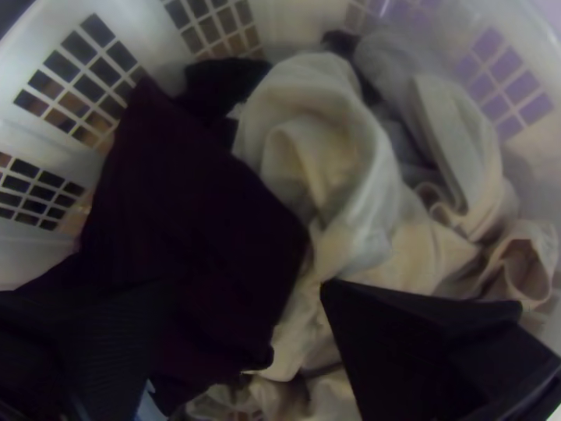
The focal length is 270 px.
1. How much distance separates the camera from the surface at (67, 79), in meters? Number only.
0.152
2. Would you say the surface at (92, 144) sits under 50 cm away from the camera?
Yes.
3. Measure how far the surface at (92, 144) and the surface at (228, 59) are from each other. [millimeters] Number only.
176
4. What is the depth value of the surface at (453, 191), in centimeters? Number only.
11.6
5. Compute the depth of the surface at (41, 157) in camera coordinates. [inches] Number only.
7.1
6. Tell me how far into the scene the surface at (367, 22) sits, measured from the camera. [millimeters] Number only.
208
